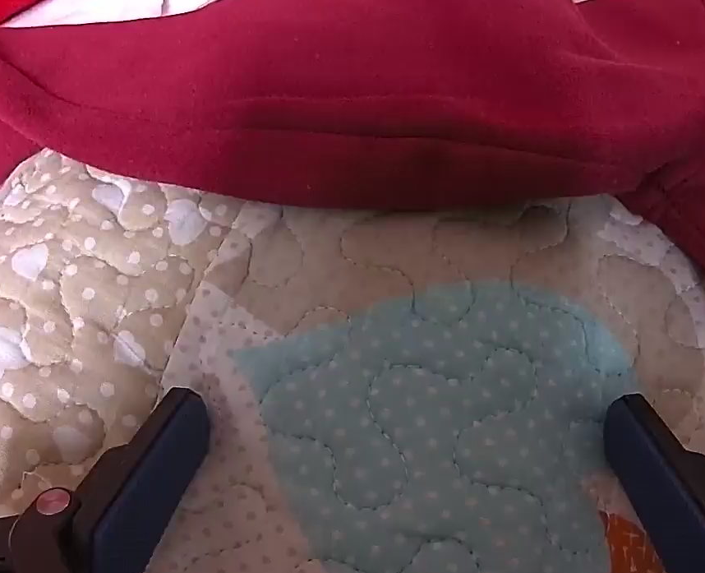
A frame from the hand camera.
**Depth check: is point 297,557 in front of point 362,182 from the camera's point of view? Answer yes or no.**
Yes.

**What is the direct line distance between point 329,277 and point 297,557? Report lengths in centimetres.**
~6.7 cm.

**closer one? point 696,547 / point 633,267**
Point 696,547.

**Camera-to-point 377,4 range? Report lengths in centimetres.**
~14.4 cm.

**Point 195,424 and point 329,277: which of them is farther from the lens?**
Point 329,277.

